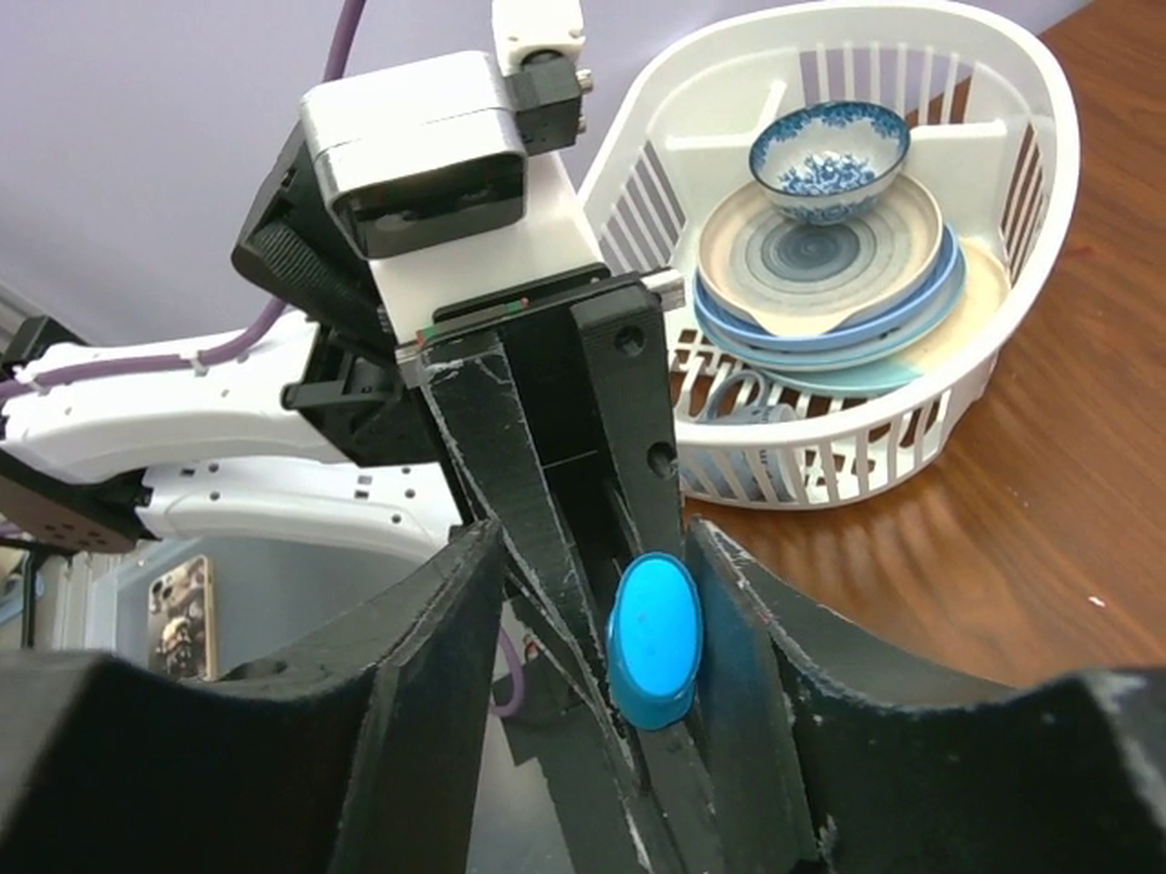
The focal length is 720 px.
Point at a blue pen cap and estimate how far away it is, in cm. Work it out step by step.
Position in the image: (653, 623)
Edges: (654, 554), (654, 729)
Span in the image = 729 - 554 = 175 px
Real span ≈ 3.0 cm
Distance = focal length * real span / span in the image = 720 * 3.0 / 175 = 12.3 cm
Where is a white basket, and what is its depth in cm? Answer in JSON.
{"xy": [675, 150], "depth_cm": 63.4}
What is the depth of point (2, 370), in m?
0.370
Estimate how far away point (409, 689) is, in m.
0.077
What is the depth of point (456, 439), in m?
0.178
